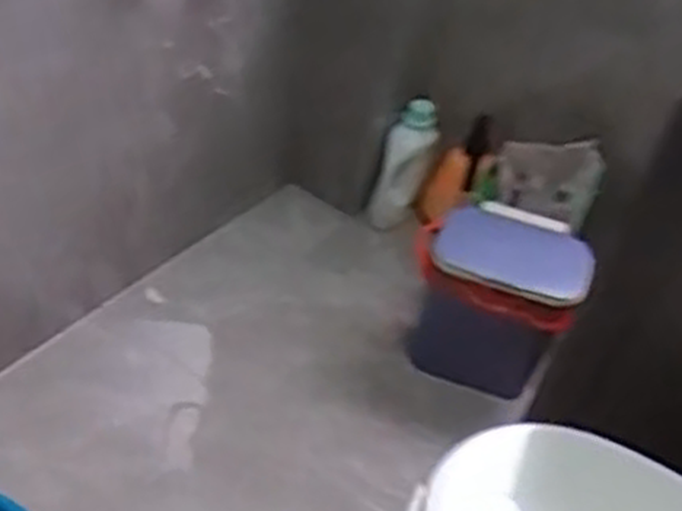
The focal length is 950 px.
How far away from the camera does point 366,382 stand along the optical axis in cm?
189.9

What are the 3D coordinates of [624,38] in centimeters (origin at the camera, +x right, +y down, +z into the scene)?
(48.3, -37.2, 183.3)

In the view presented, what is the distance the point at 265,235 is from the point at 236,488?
2.042ft

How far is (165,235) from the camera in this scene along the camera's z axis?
1995 mm

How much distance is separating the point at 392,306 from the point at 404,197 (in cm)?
34.0

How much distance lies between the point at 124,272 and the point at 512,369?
80.4 cm

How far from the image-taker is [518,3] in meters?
1.976

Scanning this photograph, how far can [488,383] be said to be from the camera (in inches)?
72.73

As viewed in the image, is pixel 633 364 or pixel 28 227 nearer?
pixel 633 364

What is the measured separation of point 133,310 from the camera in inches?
71.51

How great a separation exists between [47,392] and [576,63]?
3.735 ft

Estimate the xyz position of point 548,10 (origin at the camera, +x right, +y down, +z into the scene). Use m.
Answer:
(0.371, -0.445, 1.918)

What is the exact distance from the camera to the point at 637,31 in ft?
5.977

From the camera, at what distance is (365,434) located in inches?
68.27

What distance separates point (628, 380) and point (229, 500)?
663 millimetres

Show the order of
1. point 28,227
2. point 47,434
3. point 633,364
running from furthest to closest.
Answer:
point 28,227
point 47,434
point 633,364

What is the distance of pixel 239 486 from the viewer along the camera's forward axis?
1625 mm

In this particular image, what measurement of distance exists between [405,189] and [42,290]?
0.804m

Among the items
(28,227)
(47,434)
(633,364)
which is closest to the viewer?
(633,364)

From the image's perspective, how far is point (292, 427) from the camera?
1720mm

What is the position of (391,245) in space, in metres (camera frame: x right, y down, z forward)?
(0.100, -0.018, 2.058)
